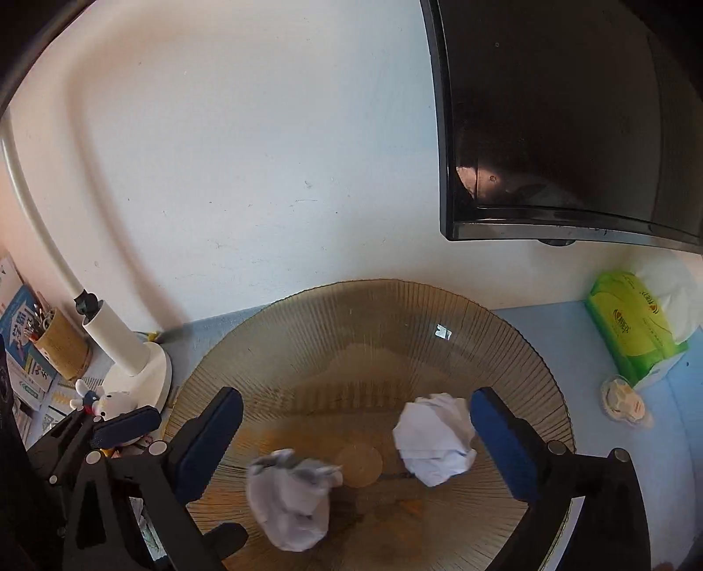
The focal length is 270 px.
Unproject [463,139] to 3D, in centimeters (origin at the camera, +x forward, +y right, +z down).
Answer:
(7.7, 3.9, -6.1)

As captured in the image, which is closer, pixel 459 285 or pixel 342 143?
pixel 342 143

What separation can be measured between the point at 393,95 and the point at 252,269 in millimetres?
202

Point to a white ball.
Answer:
(435, 439)

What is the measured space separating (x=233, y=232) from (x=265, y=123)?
0.105 m

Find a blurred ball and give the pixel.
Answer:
(295, 496)

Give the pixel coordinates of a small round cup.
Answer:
(624, 400)

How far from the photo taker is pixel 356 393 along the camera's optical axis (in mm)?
231

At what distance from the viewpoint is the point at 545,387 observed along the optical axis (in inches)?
5.35

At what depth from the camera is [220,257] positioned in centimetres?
24.6

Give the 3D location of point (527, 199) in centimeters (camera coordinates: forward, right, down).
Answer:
(8.9, 7.1, -4.6)

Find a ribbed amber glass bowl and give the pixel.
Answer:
(352, 316)

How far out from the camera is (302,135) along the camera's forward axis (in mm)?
167

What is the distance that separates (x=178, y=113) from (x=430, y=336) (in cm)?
28.8

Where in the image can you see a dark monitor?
(571, 110)

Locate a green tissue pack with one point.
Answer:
(633, 325)

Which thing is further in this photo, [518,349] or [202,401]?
[202,401]

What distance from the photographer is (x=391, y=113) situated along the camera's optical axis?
0.153 meters

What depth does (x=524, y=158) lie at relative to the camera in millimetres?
78

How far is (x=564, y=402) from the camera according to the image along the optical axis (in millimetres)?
119

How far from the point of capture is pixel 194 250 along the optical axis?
9.35 inches

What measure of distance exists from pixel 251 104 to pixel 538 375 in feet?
0.898

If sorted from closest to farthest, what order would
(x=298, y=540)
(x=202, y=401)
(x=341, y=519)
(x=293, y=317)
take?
(x=298, y=540) < (x=341, y=519) < (x=202, y=401) < (x=293, y=317)
